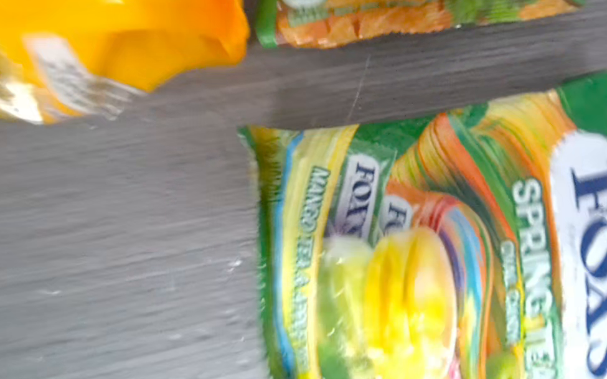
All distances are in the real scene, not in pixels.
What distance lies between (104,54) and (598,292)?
6.96 inches

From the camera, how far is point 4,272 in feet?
0.605

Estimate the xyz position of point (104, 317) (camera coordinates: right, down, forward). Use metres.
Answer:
(-0.075, 0.046, 0.183)

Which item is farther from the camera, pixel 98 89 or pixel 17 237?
pixel 17 237

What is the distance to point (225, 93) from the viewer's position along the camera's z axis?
17.1 cm

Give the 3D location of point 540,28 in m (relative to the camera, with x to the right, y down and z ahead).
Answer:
(0.099, -0.063, 0.157)

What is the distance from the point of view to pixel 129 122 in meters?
0.175

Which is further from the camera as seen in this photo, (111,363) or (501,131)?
(111,363)

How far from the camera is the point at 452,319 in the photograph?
13.9cm

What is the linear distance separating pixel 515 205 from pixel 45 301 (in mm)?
180

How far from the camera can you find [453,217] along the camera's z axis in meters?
0.136

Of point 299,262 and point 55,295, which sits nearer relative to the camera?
point 299,262

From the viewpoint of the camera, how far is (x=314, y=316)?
149 mm

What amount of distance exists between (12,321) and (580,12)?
0.837ft

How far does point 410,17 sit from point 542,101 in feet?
0.187

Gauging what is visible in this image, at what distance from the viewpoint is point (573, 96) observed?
136mm

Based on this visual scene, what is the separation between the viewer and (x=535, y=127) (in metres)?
0.136

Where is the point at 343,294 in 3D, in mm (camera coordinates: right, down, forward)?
(15, 34, 145)

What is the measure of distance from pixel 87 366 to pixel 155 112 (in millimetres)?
97

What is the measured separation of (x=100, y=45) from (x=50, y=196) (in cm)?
8.2

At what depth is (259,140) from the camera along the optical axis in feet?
0.508
